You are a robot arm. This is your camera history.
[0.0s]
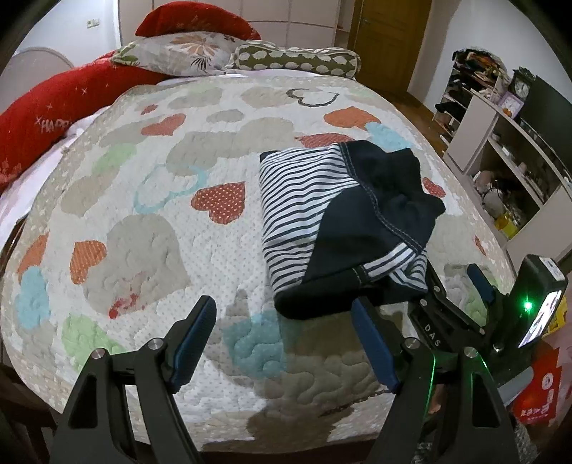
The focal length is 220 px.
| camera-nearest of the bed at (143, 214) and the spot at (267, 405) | the spot at (267, 405) |
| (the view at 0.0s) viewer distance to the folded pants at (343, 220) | 15.6 cm |
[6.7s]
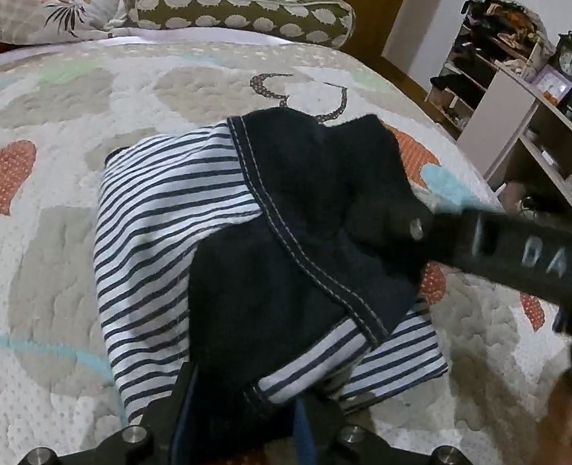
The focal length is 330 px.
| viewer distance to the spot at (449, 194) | 28.9 cm |
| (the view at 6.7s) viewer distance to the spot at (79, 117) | 23.6 cm |
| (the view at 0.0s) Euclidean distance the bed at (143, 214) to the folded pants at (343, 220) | 20.8 cm |
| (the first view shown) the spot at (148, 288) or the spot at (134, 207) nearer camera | the spot at (148, 288) |
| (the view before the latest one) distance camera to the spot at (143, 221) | 20.2 cm |
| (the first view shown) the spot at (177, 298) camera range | 16.2 cm |
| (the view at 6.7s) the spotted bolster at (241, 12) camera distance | 47.5 cm |
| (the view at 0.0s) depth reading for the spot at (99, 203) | 21.5 cm |
